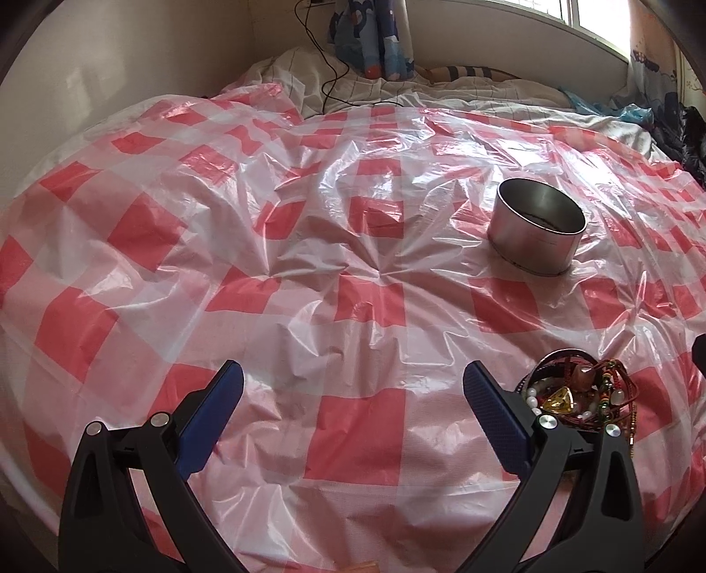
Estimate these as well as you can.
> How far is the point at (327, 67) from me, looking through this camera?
The point at (327, 67) lies at roughly 24.5 inches from the camera.
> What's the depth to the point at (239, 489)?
By my estimate, the point at (239, 489) is 4.4 inches from the camera.
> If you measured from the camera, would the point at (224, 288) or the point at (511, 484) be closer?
Of the point at (511, 484) and the point at (224, 288), the one nearer the lens is the point at (511, 484).
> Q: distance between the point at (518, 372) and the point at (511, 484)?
The point at (518, 372) and the point at (511, 484) are 3.1 inches apart.
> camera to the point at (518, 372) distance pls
The photo places the point at (518, 372) at a depth of 5.9 inches.
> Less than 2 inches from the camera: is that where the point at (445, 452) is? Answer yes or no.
no
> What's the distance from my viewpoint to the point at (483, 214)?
The photo places the point at (483, 214) at a depth of 10.4 inches.
